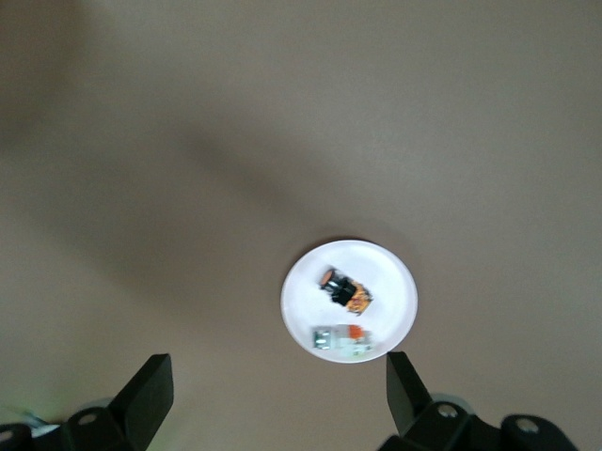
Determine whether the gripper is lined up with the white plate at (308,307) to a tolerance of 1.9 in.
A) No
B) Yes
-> A)
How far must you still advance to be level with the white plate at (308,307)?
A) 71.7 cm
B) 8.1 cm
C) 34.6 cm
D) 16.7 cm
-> C)
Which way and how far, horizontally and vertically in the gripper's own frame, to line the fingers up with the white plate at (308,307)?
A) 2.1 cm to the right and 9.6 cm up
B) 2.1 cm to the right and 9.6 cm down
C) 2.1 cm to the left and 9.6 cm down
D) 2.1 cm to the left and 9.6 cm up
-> B)
